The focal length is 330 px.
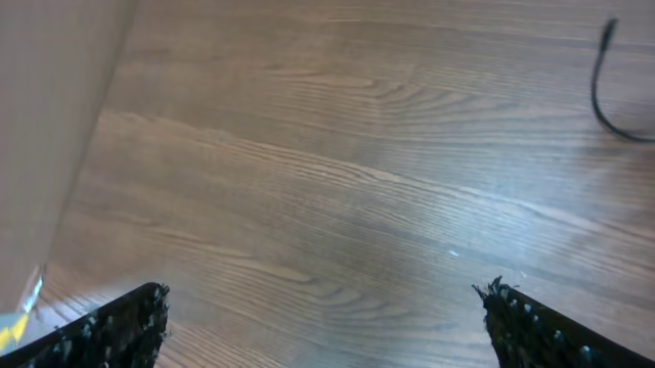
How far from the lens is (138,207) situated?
536 millimetres

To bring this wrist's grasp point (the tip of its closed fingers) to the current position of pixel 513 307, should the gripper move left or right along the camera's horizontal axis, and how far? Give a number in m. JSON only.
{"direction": "right", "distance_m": 0.049}

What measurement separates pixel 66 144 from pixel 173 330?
0.372 metres

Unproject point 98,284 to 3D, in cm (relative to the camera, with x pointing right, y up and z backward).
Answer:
(-37.2, -16.1, -53.2)

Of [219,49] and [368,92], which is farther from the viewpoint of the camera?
[219,49]

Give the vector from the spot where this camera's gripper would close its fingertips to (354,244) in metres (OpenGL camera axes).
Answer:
(0.035, -0.045, -0.343)

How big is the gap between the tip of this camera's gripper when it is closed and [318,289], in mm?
361

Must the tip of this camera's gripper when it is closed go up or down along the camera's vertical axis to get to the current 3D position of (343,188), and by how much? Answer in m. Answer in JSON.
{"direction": "up", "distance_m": 0.029}

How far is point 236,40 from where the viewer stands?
541 mm

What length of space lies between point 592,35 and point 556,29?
0.040m

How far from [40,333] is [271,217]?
451mm

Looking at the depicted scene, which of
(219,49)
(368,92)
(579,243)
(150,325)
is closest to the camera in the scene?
(150,325)

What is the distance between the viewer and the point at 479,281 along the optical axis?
0.393m

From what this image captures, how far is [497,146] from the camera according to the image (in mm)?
413

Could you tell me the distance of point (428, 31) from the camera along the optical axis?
1.513 ft

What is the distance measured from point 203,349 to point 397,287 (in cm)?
28.9

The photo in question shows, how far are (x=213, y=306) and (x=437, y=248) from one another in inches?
12.63

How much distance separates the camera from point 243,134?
0.509 metres

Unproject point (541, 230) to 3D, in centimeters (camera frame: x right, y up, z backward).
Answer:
(24.9, -5.3, -38.5)

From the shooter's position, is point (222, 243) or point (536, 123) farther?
point (222, 243)

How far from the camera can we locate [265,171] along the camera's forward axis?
0.488 meters

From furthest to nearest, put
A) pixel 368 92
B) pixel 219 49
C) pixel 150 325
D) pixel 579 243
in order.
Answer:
pixel 219 49
pixel 368 92
pixel 579 243
pixel 150 325

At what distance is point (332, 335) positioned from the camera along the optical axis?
16.78 inches

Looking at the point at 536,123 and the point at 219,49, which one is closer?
the point at 536,123

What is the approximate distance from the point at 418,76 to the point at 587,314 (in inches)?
13.63

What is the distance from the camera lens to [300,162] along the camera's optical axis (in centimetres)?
47.7

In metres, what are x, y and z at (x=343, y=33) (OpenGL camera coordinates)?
(0.022, 0.227, -0.494)
